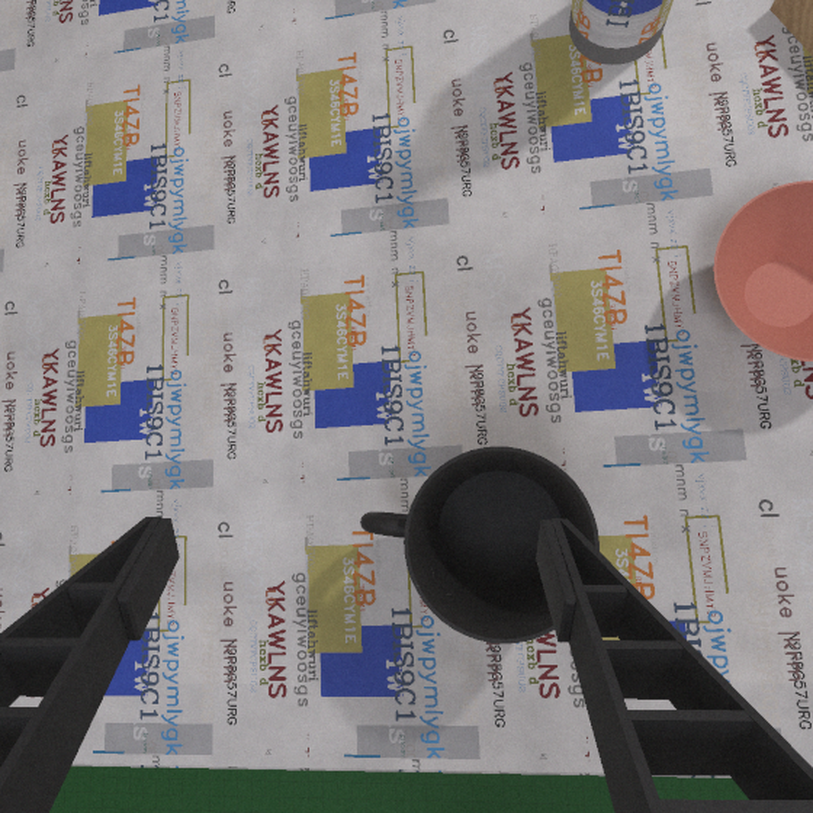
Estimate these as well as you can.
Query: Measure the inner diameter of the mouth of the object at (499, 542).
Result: 0.085 m
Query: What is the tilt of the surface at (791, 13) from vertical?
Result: 0 deg
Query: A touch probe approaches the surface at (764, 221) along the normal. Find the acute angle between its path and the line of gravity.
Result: 55 deg
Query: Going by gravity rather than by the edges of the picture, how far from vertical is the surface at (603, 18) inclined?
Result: 0 deg
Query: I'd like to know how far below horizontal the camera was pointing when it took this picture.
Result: 78 deg
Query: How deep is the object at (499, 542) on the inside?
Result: 0.074 m
